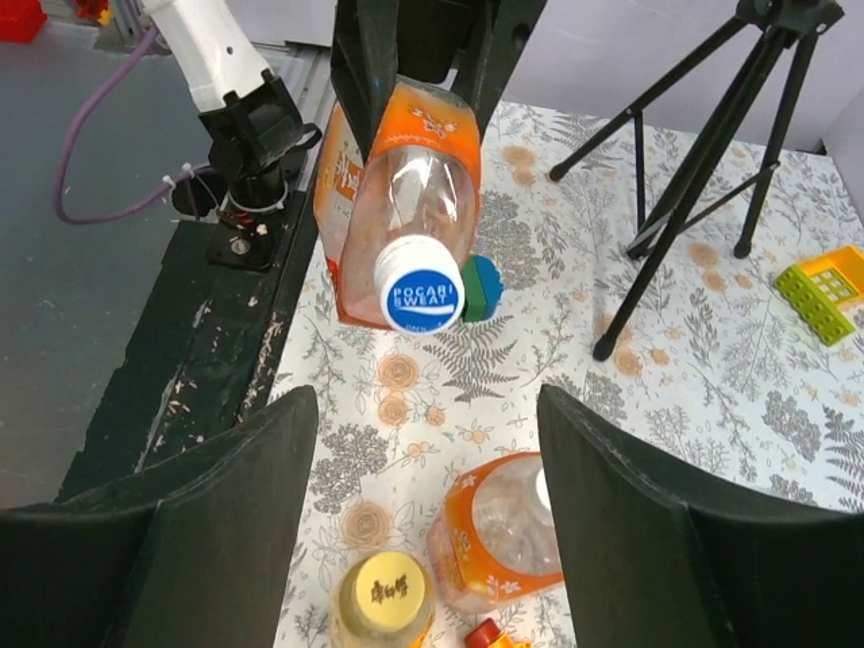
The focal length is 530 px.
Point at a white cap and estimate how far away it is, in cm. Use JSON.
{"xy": [419, 280], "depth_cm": 17.5}
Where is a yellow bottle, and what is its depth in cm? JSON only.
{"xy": [385, 594], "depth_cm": 21.8}
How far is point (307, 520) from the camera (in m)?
0.44
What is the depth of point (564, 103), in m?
0.82
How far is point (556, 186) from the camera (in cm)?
68.4
